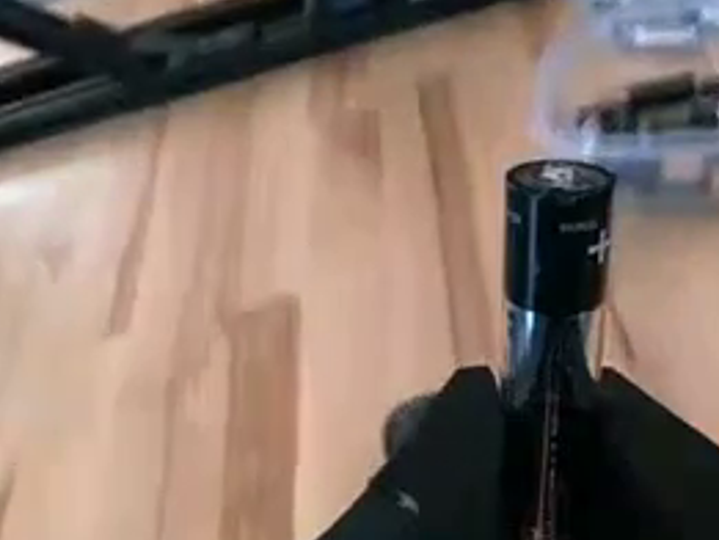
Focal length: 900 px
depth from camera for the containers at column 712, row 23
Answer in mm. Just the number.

440

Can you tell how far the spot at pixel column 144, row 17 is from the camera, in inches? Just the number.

25.8

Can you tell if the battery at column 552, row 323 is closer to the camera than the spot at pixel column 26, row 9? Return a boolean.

True

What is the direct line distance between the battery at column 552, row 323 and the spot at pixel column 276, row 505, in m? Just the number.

0.280

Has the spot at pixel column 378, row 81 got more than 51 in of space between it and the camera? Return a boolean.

False

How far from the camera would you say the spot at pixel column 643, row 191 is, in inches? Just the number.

14.9

